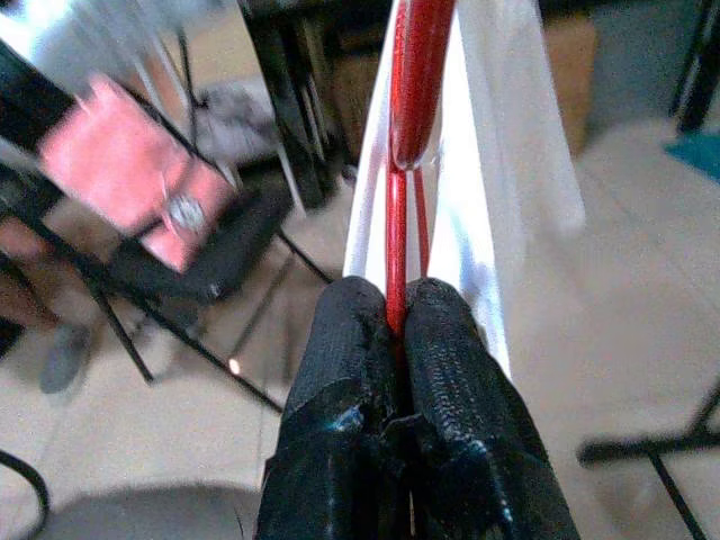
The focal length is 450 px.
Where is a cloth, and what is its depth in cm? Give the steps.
Location: (108, 156)
Opposite edges: (103, 216), (170, 134)
Size in the image = √((170 - 103)² + (216 - 134)²) = 106 px
Real size ≈ 21.4 cm
Depth = focal length × real size / size in the image = 450 × 21.4 / 106 = 90.8 cm
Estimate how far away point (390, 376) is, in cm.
6.7
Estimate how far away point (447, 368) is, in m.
0.065
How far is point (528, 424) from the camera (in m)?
0.064
